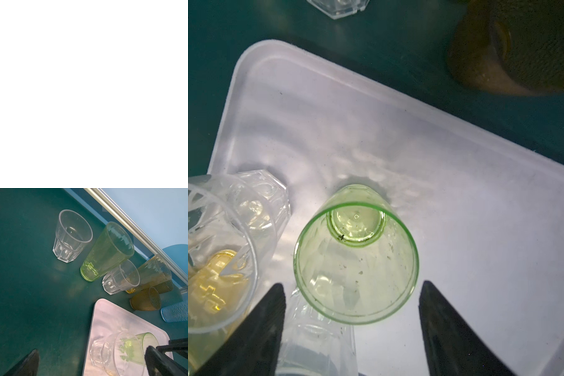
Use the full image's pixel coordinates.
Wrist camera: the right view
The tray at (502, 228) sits 17.7 centimetres from the gripper's fingertips.
